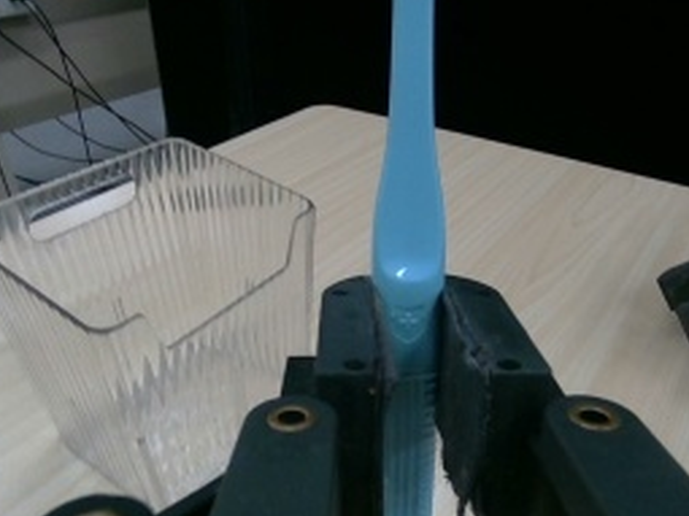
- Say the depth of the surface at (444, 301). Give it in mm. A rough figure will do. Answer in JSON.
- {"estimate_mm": 93}
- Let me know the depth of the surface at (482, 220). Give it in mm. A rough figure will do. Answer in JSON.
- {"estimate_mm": 459}
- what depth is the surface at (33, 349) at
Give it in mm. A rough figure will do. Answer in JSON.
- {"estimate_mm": 227}
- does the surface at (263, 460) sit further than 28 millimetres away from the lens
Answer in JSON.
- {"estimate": true}
